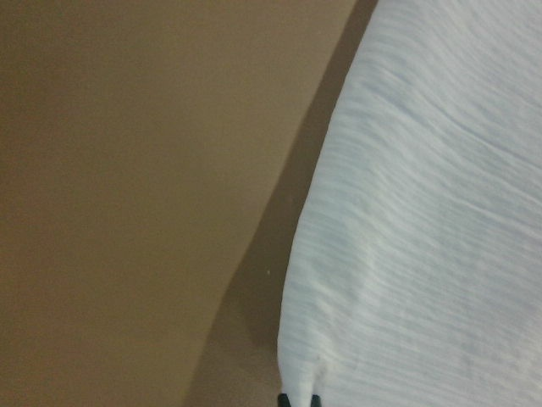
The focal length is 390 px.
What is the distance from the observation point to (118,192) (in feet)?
0.54

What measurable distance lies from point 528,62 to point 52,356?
255mm

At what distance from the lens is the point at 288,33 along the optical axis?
0.573ft

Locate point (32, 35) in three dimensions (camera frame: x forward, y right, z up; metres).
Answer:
(0.159, -0.097, 0.069)

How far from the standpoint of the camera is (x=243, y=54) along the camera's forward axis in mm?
172

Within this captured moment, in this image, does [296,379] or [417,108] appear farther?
[417,108]

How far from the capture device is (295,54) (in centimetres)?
17.5

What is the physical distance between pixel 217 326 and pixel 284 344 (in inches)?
1.20

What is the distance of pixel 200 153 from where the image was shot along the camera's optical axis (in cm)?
17.0

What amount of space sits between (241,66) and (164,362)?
132 millimetres

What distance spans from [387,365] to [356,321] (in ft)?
0.09

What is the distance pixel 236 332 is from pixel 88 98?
117 mm

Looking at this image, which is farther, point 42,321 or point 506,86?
point 506,86

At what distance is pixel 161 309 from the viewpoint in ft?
0.55

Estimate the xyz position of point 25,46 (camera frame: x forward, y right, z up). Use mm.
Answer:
(159, -99, 65)

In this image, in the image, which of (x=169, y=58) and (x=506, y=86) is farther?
(x=506, y=86)

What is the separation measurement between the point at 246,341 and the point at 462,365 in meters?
0.10

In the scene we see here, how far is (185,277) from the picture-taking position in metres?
0.17

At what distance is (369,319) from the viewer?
0.18 m

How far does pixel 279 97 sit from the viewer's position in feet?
0.57

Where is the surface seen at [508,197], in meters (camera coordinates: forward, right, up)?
(0.191, 0.115, 0.004)
